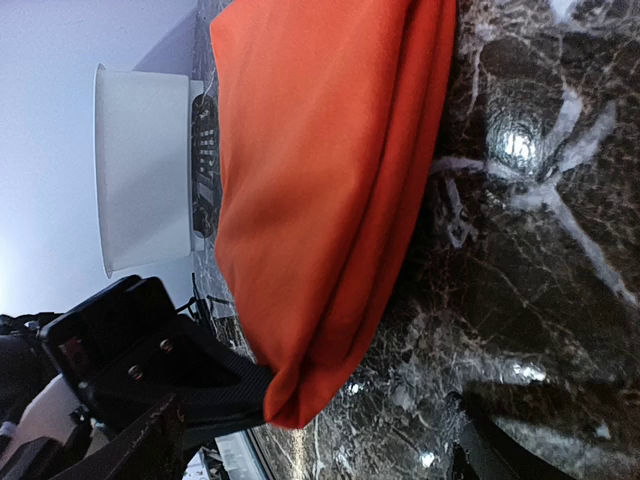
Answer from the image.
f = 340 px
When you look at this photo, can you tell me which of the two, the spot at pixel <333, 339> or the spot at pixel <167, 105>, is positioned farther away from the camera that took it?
the spot at pixel <167, 105>

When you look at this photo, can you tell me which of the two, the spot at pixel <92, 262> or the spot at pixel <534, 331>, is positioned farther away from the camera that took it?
the spot at pixel <92, 262>

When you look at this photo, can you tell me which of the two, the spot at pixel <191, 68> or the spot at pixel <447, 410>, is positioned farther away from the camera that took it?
the spot at pixel <191, 68>

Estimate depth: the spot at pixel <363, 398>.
144 mm

